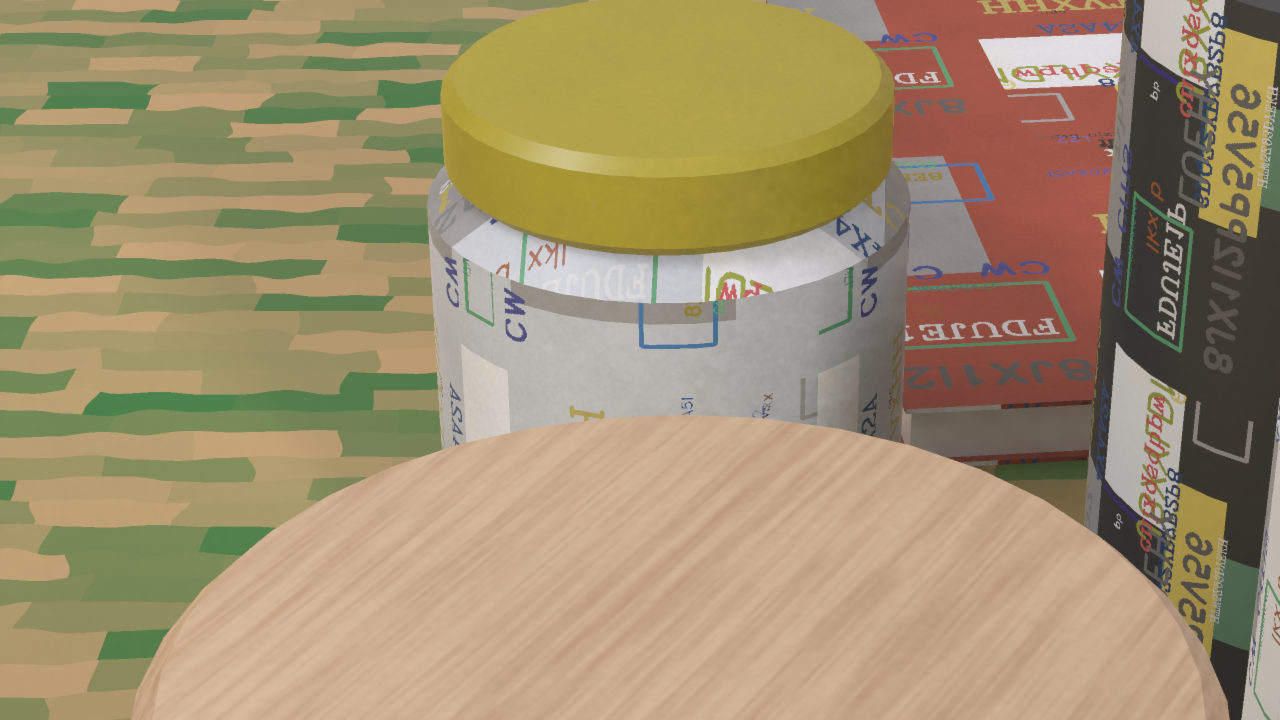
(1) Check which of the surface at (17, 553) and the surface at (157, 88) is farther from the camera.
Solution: the surface at (157, 88)
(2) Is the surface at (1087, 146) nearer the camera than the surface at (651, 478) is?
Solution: no
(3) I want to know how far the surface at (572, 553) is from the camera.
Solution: around 7.7 inches
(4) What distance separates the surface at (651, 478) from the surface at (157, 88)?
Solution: around 18.2 inches
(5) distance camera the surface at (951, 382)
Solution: around 18.9 inches
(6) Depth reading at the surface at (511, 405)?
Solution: around 15.0 inches
